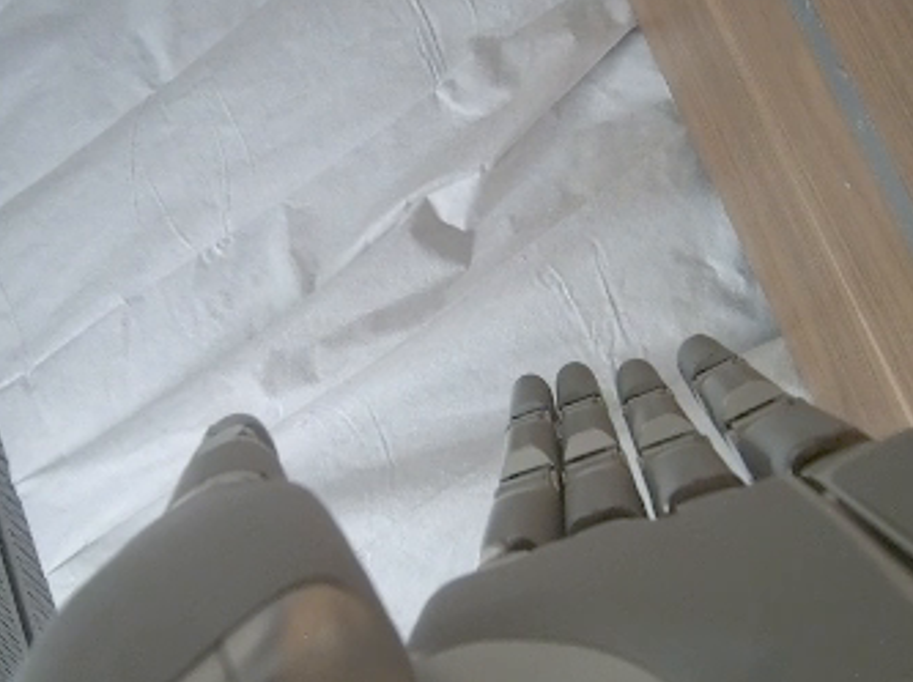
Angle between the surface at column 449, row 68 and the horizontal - 89 degrees
